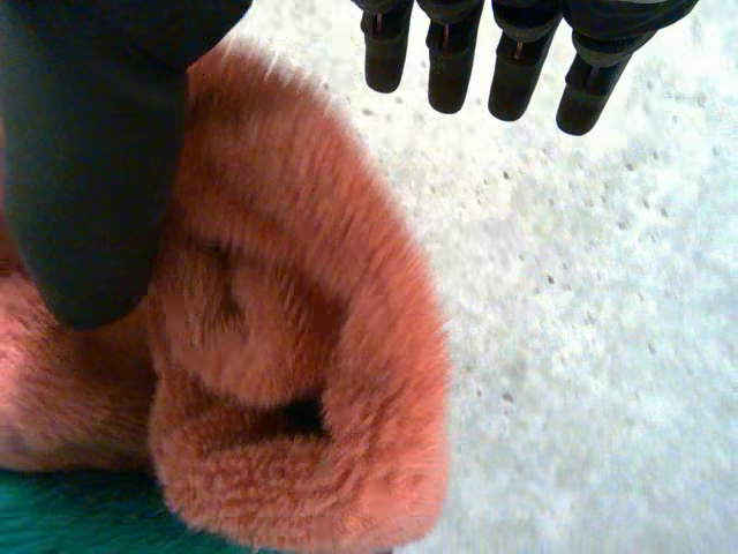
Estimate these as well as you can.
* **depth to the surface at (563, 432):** 511mm
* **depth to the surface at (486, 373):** 517mm
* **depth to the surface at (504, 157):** 541mm
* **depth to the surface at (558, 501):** 504mm
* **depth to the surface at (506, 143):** 542mm
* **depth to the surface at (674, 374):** 517mm
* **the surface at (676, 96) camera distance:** 549mm
